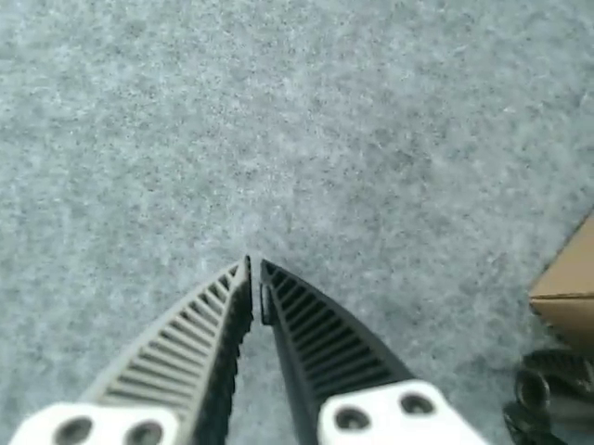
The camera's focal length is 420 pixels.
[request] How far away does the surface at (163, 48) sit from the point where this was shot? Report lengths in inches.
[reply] 6.5
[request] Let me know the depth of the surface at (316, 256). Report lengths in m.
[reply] 0.159
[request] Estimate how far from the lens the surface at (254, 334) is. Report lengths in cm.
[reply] 14.9
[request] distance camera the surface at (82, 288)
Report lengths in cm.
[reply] 14.6
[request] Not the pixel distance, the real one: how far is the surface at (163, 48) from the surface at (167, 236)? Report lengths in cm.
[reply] 7.5
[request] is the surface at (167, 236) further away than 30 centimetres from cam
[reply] Nope.
